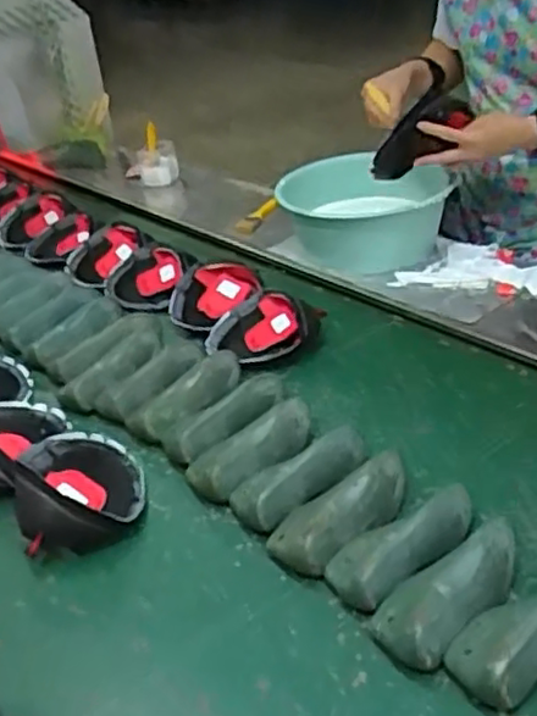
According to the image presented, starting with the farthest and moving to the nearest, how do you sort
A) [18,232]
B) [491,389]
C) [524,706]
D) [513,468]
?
[18,232] → [491,389] → [513,468] → [524,706]

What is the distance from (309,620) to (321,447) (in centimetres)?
20.4

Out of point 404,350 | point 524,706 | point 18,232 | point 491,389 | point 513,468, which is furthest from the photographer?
point 18,232

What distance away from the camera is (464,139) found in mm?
1287

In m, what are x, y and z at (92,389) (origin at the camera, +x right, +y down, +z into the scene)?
(-0.257, 0.047, 1.139)

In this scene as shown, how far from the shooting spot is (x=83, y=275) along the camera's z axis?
1.516 m

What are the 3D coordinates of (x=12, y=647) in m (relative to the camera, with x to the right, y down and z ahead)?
(-0.257, 0.290, 0.772)

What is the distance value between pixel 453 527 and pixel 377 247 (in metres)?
0.693

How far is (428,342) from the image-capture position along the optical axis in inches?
47.74

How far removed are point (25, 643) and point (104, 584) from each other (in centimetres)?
10.0

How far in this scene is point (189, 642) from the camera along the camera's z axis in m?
0.751

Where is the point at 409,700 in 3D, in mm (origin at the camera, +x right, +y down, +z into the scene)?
(124, 301, 678)

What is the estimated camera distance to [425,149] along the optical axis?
4.385 ft

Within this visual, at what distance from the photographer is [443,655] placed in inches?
27.53

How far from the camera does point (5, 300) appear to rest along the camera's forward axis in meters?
1.388

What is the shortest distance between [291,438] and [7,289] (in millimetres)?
706

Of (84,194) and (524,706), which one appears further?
(84,194)

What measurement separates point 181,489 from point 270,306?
1.360 feet

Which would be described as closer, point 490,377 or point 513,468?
point 513,468

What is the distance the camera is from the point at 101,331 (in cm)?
122.3

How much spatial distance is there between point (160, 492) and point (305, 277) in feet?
2.028

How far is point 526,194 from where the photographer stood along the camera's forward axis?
142.1 centimetres

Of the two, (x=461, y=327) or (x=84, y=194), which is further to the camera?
(x=84, y=194)
